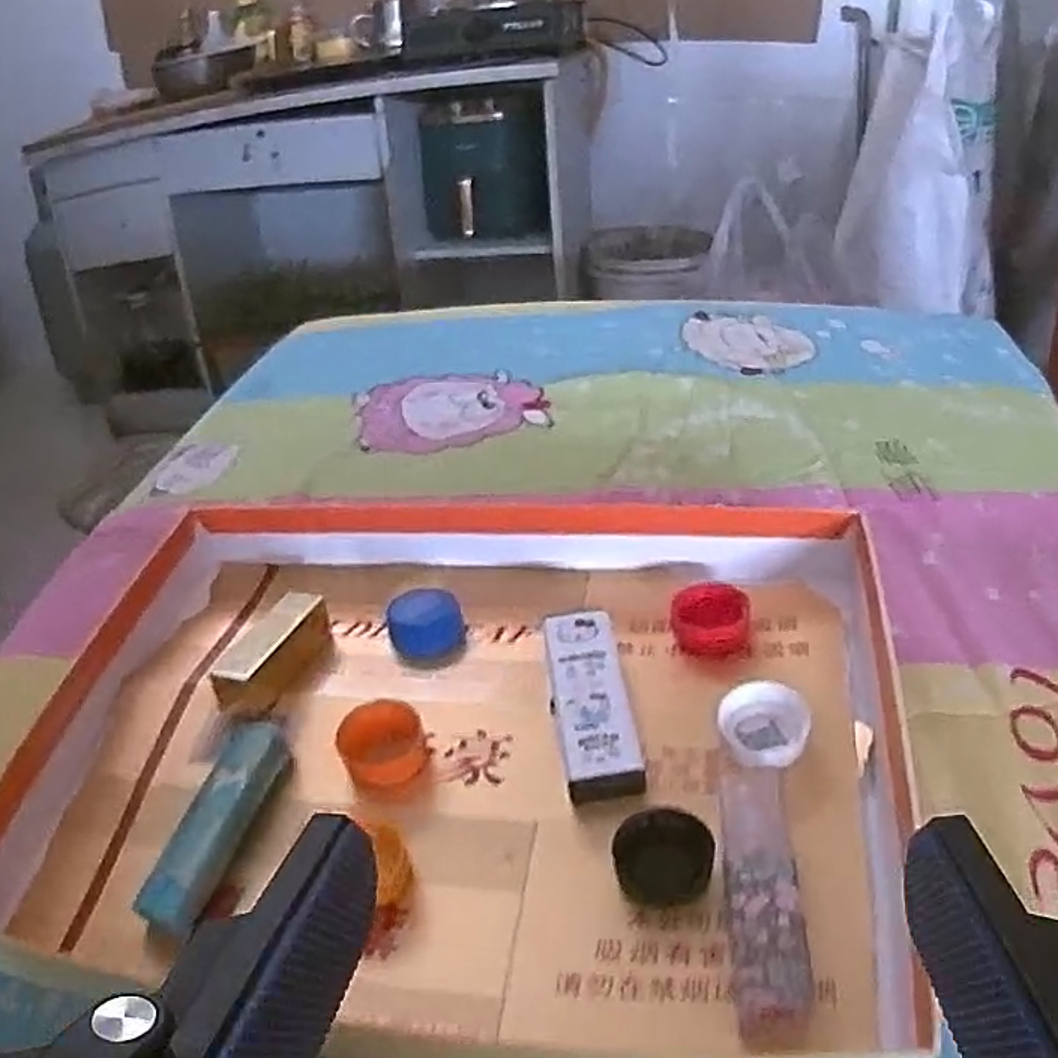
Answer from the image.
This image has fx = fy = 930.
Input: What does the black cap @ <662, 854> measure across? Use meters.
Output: 0.03 m
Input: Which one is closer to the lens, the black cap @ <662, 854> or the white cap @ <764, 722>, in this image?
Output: the black cap
